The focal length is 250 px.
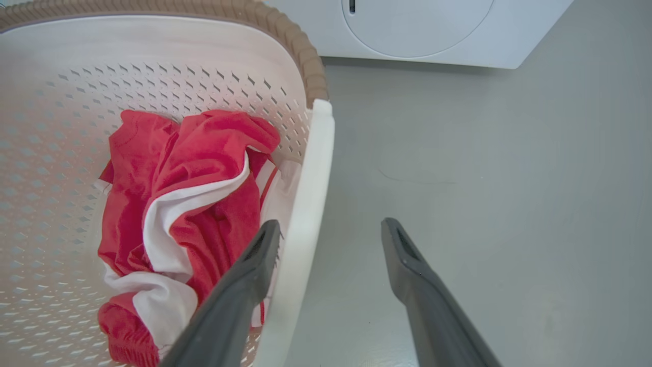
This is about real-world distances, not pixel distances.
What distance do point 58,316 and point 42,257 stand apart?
0.059m

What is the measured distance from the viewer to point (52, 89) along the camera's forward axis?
0.181m

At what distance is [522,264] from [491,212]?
48 mm

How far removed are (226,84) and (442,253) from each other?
0.691 ft

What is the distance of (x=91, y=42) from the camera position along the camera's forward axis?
0.527 ft

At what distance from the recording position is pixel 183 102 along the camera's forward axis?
194 mm

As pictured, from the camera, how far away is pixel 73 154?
0.697 feet

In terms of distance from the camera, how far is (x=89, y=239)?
0.755ft

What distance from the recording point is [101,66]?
0.576ft

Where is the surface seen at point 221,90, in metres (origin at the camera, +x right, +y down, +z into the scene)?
(-0.075, -0.081, 0.181)

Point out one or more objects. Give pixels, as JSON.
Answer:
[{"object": "washing machine", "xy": [407, 31]}]

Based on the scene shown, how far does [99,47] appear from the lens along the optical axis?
0.536 ft

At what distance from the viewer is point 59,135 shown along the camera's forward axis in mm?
200

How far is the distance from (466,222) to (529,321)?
0.089m

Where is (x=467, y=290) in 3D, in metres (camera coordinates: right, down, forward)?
(0.115, 0.070, 0.201)
